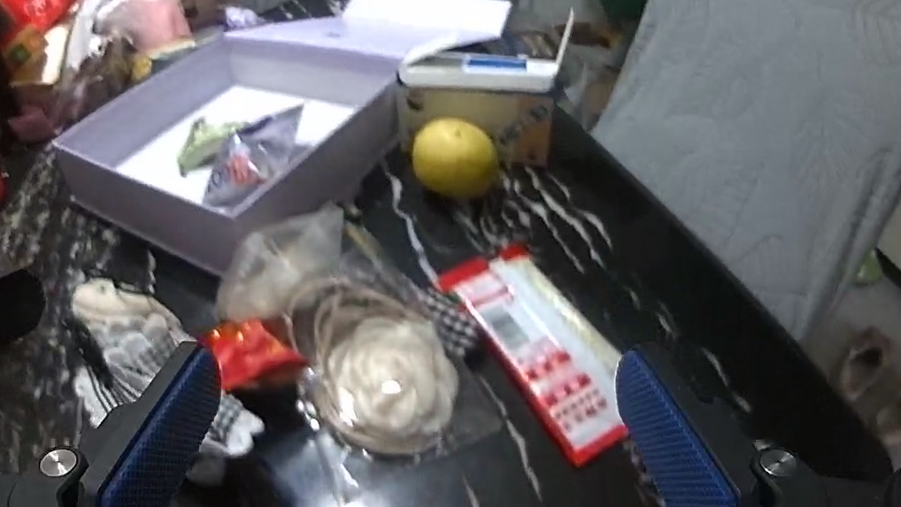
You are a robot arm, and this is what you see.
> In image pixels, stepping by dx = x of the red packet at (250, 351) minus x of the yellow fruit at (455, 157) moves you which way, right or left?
Left
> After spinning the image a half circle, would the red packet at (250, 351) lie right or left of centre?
Right
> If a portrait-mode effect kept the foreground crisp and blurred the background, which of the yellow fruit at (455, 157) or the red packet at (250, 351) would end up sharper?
The red packet
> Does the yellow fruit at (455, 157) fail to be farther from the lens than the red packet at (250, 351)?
No
